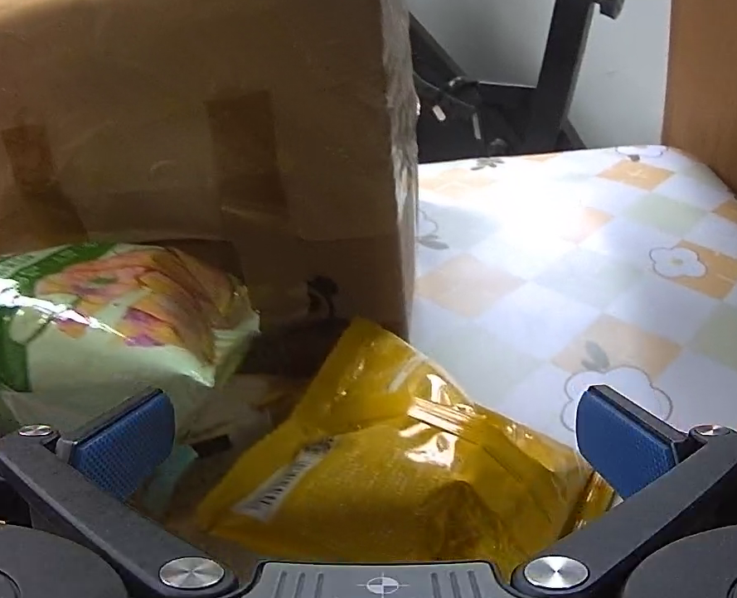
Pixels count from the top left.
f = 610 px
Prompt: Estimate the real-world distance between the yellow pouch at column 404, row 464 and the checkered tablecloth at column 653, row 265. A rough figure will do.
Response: Best guess: 0.27 m.

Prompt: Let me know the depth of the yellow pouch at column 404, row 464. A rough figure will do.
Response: Its depth is about 0.19 m.

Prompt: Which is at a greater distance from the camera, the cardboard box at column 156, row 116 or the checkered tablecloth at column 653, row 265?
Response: The checkered tablecloth.

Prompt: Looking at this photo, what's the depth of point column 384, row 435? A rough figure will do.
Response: 0.21 m, roughly.

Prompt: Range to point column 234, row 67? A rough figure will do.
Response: The camera is 0.24 m from point column 234, row 67.

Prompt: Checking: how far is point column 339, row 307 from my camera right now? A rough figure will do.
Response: I'd say 0.31 m.

